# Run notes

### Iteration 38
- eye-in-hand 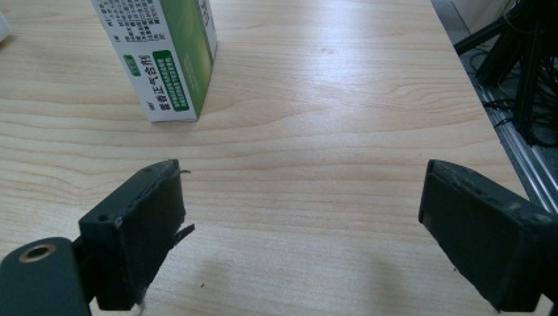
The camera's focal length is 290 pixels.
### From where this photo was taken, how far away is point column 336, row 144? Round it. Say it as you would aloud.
Fifteen centimetres

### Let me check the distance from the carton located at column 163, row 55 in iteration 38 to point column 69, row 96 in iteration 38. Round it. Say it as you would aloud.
Nine centimetres


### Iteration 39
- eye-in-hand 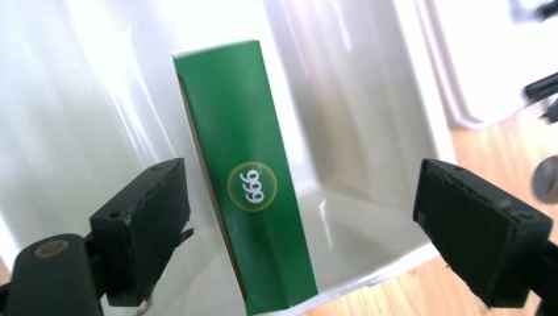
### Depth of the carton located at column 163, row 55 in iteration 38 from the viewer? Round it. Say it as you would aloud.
Thirteen centimetres


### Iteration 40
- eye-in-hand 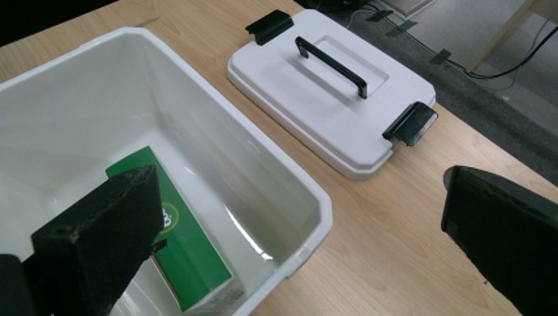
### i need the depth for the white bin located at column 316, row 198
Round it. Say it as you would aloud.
Eighteen centimetres

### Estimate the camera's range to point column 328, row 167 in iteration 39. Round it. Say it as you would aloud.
Twenty-five centimetres

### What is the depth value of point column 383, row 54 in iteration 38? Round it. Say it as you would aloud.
Twenty-one centimetres

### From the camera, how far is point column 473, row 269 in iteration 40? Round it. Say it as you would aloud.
Twenty-nine centimetres

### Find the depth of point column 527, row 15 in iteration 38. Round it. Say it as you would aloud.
Ninety-six centimetres

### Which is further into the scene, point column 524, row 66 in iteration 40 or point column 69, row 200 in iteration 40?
Point column 524, row 66 in iteration 40

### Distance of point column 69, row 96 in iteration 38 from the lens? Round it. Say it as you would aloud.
Eighteen centimetres

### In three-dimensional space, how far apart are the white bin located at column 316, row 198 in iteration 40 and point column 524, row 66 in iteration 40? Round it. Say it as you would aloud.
One hundred seventy-one centimetres

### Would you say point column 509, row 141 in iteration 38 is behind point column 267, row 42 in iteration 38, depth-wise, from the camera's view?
Yes

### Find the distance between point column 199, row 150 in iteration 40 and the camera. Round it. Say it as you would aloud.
Thirty-one centimetres

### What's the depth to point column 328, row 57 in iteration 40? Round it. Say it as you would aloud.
Thirty-three centimetres

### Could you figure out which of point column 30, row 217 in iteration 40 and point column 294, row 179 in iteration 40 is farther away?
Point column 30, row 217 in iteration 40

